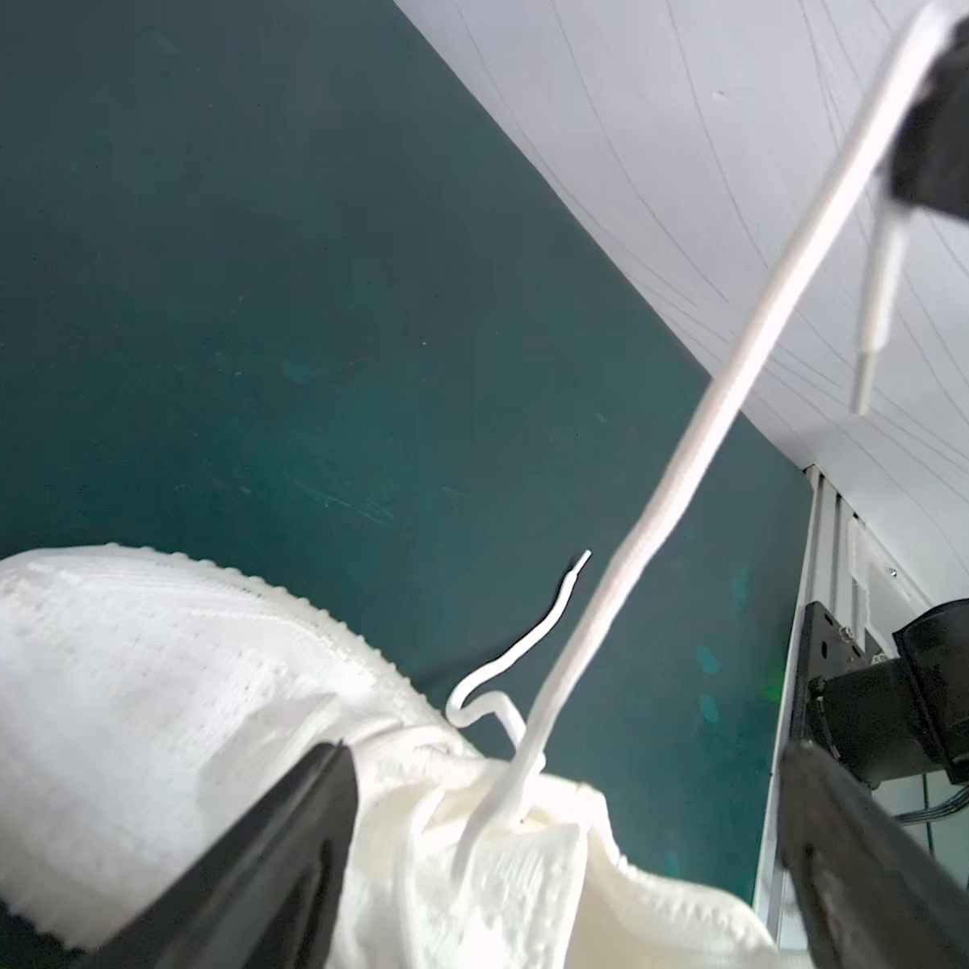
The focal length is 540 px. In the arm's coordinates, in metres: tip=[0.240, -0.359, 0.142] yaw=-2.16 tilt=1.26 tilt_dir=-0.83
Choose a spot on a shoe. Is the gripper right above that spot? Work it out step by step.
Shoe: at (119, 688)
Spot straight below the gripper: (405, 834)
Error right in the picture: about -0.071 m
Error up in the picture: about 0.027 m
Picture right, in the arm's axes = (cos(yaw), sin(yaw)) = (cos(-2.16), sin(-2.16)) = (-0.556, -0.831)
Picture up, in the arm's axes = (-sin(yaw), cos(yaw)) = (0.831, -0.556)
Move = error right * picture right + error up * picture up = -0.071 * (-0.556, -0.831) + 0.027 * (0.831, -0.556) = (0.062, 0.044) m
Target = tip + move = (0.240, -0.359) + (0.062, 0.044) = (0.302, -0.315) m
Length of the move = sqrt(0.062^2 + 0.044^2) = 0.076 m
Lined up (within 0.02 m)? 0.076 >= 0.02, so no
